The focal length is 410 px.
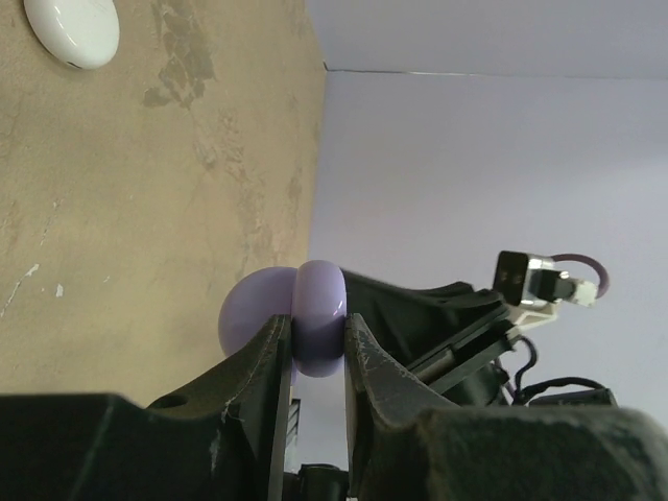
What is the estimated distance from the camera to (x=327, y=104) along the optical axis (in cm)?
90.8

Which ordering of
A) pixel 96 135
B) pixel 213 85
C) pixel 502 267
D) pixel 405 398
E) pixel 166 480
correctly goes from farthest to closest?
pixel 213 85, pixel 502 267, pixel 96 135, pixel 405 398, pixel 166 480

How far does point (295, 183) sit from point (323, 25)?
0.315 metres

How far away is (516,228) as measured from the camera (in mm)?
837

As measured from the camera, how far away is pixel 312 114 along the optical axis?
2.594 feet

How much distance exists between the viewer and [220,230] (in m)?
0.428

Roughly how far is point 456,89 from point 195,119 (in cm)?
69.6

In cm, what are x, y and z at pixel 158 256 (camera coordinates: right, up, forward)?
(-14.3, -0.2, 31.8)

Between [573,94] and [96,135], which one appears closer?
[96,135]

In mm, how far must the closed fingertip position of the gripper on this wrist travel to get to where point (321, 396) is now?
764

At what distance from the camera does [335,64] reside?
89.1cm

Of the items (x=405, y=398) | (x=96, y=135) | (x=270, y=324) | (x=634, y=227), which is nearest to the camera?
(x=405, y=398)

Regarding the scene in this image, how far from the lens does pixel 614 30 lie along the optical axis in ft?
2.310

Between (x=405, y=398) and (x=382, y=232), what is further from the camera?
(x=382, y=232)

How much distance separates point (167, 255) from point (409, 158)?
650mm

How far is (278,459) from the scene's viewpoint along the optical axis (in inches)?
4.33

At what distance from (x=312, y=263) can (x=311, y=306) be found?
0.023 metres

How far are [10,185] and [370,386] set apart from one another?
0.674 feet

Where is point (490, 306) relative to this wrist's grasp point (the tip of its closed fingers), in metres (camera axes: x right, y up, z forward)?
(0.109, -0.010, 0.123)

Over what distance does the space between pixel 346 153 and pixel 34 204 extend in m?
0.731

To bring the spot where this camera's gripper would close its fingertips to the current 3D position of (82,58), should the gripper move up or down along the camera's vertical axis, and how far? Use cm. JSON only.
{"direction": "up", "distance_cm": 12.6}

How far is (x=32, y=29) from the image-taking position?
0.195m

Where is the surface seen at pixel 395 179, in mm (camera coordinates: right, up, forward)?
(120, 161, 871)

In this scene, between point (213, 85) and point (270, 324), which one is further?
point (213, 85)

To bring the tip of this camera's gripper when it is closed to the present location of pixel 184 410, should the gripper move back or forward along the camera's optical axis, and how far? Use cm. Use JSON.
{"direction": "back", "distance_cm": 8.2}

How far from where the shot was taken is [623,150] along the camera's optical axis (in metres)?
0.834

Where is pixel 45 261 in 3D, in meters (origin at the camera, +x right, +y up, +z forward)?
(-0.157, -0.004, 0.215)
